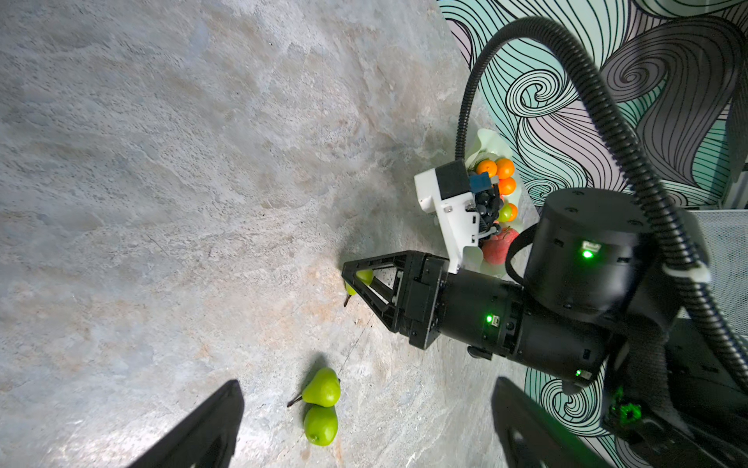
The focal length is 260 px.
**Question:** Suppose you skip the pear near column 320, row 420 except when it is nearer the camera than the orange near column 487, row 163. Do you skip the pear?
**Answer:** no

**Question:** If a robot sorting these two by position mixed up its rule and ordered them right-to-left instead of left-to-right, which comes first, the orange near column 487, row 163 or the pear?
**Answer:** the orange

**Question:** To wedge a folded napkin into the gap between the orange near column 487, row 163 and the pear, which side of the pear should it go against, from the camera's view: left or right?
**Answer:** right

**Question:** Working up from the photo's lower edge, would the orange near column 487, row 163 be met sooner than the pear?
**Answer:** no

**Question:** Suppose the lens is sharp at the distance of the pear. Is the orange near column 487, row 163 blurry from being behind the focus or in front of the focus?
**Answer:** behind the focus

